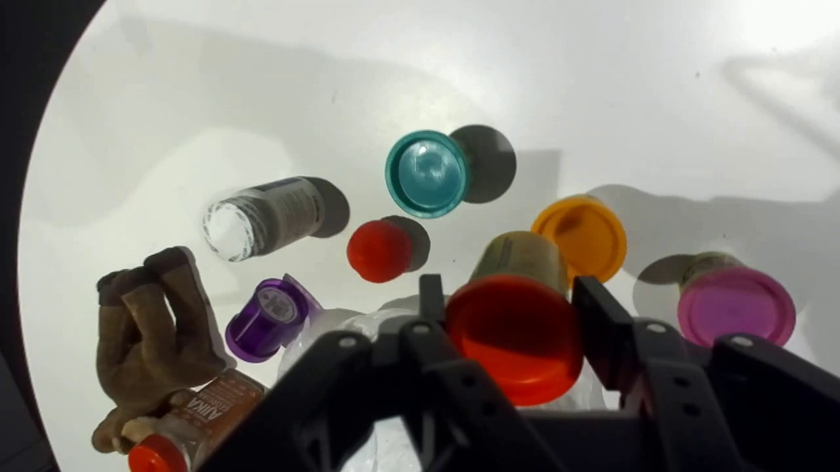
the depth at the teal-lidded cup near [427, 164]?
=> In this image, the depth of the teal-lidded cup near [427, 164] is roughly 28.1 cm.
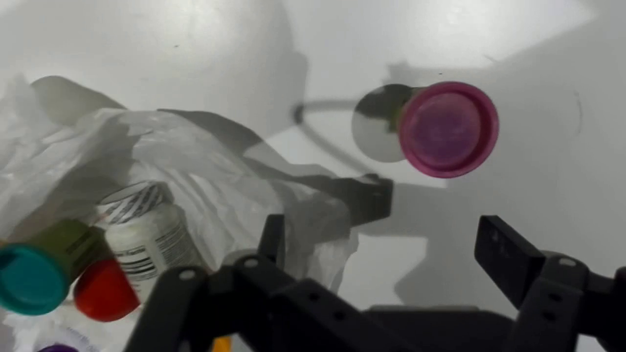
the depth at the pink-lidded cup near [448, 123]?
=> In this image, the depth of the pink-lidded cup near [448, 123] is roughly 18.7 cm.
